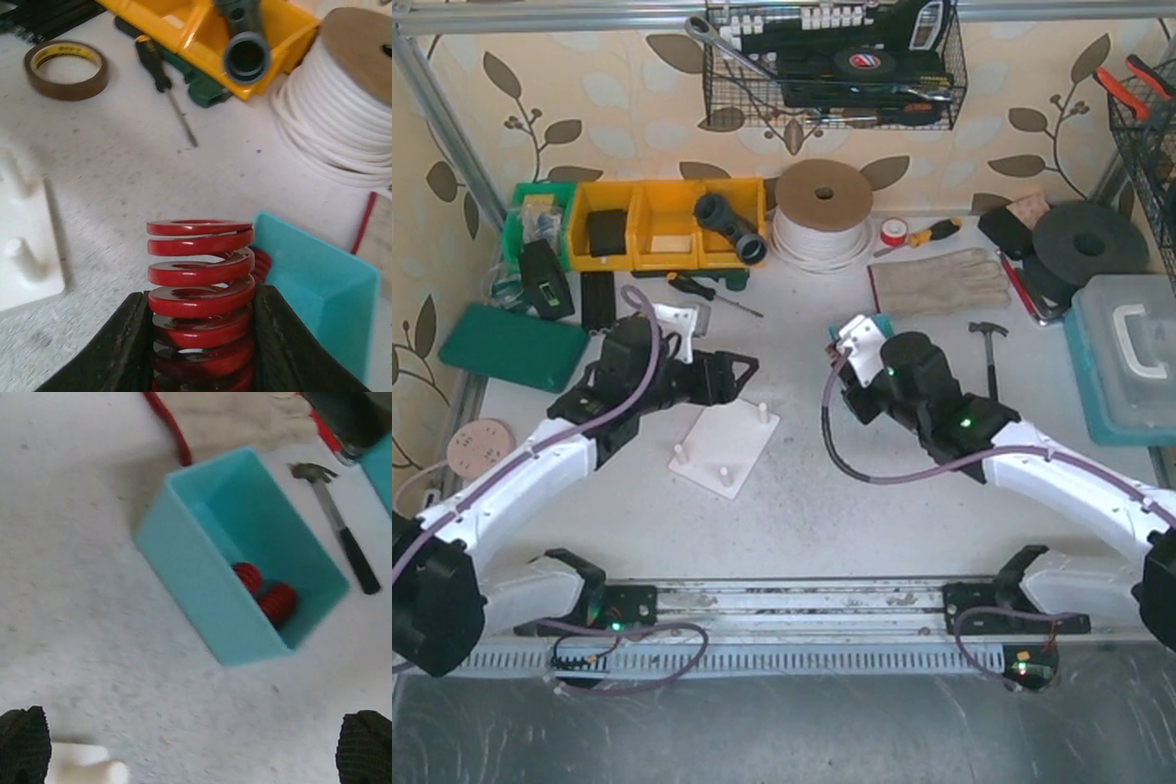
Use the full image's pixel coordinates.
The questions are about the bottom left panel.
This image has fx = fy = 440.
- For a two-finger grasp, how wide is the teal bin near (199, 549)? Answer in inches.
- 5.7 inches.
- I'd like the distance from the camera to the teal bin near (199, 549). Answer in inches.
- 11.6 inches.
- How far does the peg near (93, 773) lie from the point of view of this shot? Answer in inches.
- 7.8 inches.
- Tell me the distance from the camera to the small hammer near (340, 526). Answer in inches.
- 20.1 inches.
